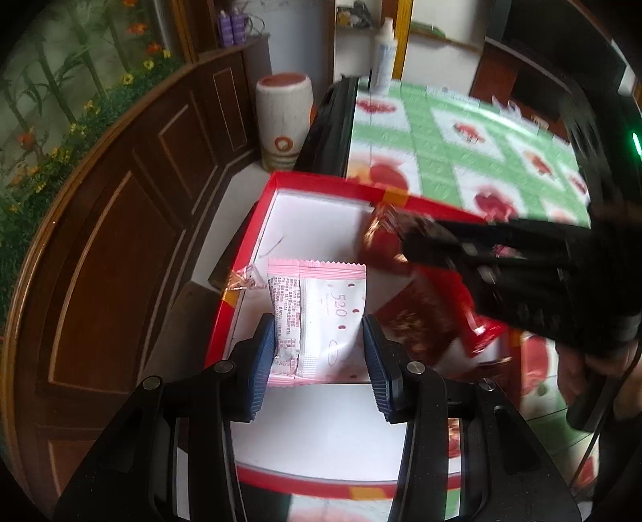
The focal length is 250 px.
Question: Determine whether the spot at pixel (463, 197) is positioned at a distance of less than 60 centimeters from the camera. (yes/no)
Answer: yes

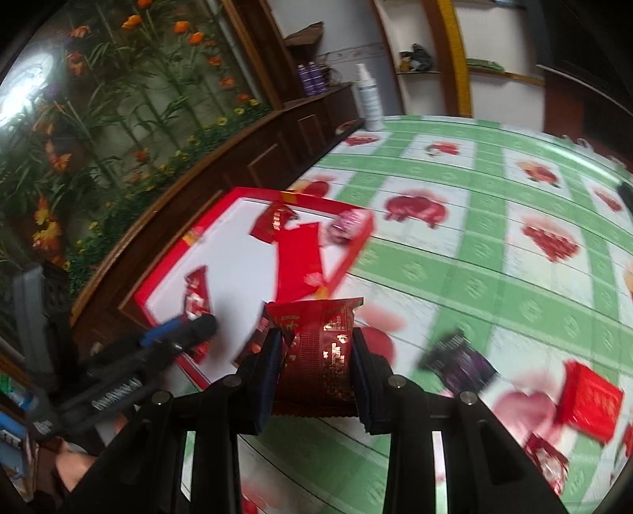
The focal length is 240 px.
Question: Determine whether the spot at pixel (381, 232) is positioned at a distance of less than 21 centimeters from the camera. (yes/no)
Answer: no

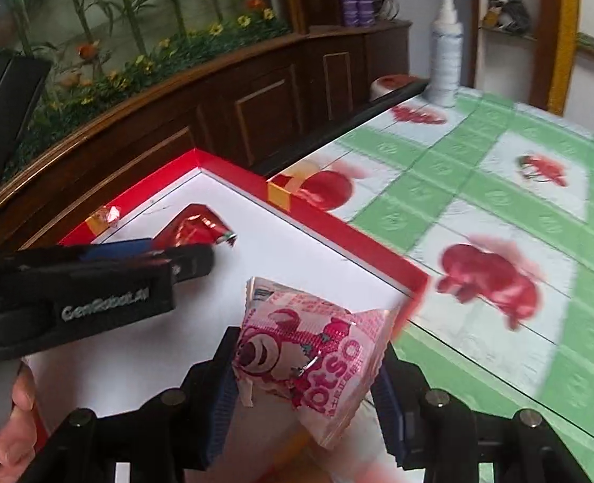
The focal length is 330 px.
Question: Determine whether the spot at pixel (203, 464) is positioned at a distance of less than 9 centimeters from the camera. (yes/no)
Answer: yes

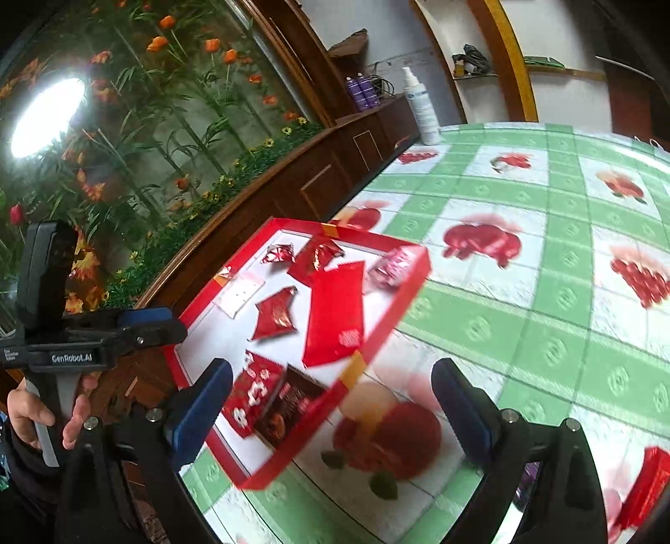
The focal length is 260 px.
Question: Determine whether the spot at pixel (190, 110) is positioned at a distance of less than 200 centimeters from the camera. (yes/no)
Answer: yes

